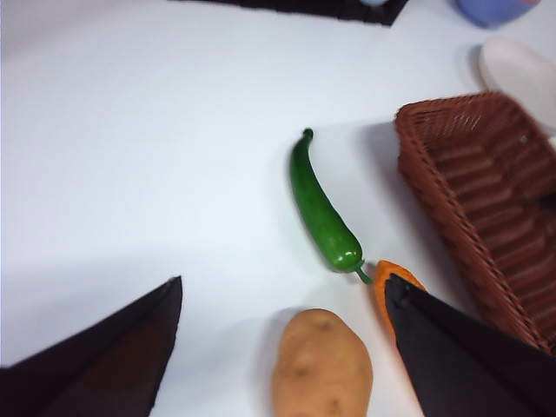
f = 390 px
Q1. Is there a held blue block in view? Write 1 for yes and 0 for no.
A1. 0

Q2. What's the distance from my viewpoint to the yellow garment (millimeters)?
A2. This image doesn't seem to have a yellow garment in it.

Q3. Find a potato. Give the pixel, then the depth in millimeters.
A3. (x=323, y=366), 239 mm

